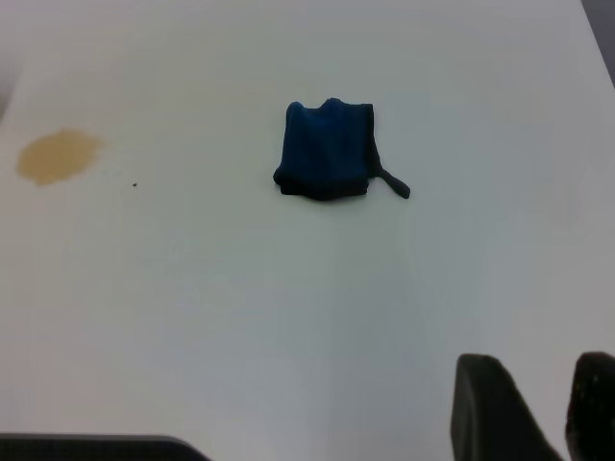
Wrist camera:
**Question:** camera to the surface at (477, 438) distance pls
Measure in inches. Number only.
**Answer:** 3.5

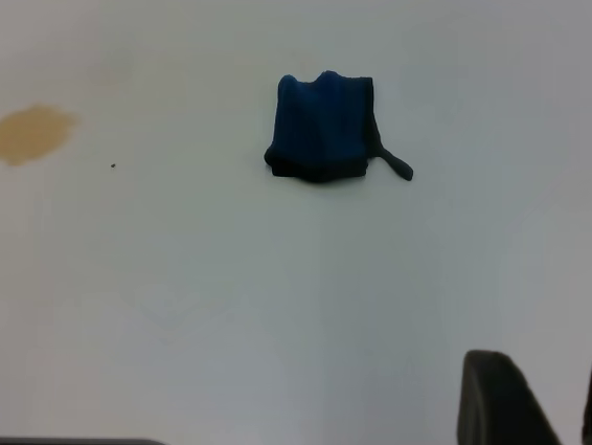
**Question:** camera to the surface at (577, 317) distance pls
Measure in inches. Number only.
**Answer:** 19.9

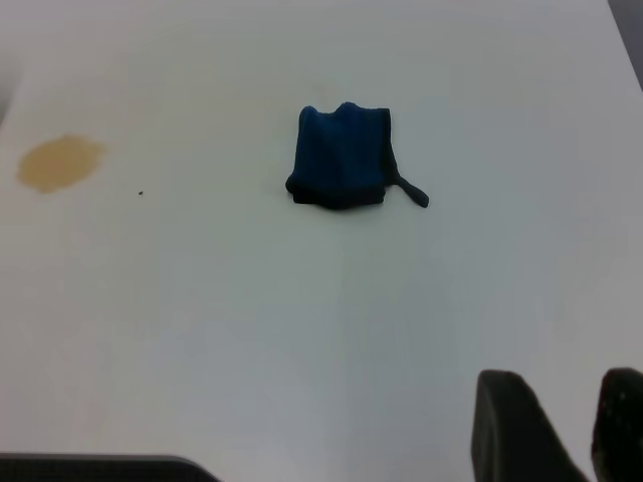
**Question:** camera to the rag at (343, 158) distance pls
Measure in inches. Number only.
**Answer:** 23.3

